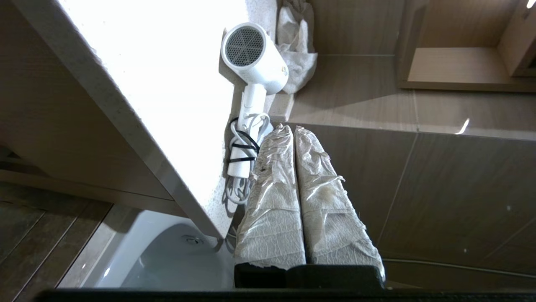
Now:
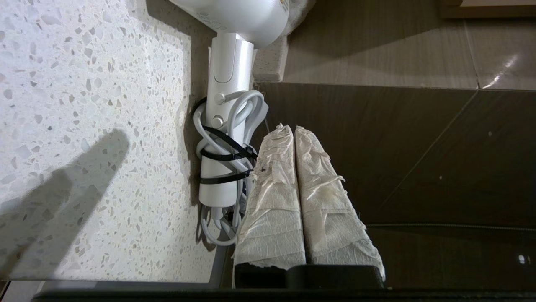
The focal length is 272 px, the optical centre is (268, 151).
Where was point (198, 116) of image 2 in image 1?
[233, 124]
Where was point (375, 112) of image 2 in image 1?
[353, 147]
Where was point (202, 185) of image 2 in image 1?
[230, 163]
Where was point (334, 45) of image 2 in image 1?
[325, 101]
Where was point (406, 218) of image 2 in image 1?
[402, 261]
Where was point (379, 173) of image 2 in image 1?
[367, 206]
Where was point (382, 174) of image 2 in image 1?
[370, 207]
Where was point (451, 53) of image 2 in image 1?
[402, 109]
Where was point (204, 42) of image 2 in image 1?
[240, 89]
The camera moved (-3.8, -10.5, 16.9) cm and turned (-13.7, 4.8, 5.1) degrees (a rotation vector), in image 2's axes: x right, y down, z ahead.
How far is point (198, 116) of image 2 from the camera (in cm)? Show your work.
Match in image 1: (233, 124)
Lens distortion: small
Corrected for the turn = (233, 124) rotated by (13.7, -4.8, -5.1) degrees = (201, 59)
Parallax in y = 59 - 116 = -57 px
Pixels from centre = 59 - 151 = -92 px
Depth = (focal length * move down - pixels from centre * move ahead) / parallax = (272 * (-10.5) - (-92) * 16.9) / (-57) = (-2856 - (-1554.8)) / (-57) = -1301.2 / (-57) = 22.8 cm
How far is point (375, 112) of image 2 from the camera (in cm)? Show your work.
Match in image 1: (353, 147)
Lens distortion: small
Corrected for the turn = (353, 147) rotated by (13.7, -4.8, -5.1) degrees = (327, 75)
Parallax in x = 327 - 375 = -48 px
Pixels from centre = 327 - 268 = 59 px
Depth = (focal length * move right - pixels from centre * move ahead) / parallax = (272 * (-3.8) - 59 * 16.9) / (-48) = (-1033.6 - 997.1) / (-48) = -2030.7 / (-48) = 42.3 cm
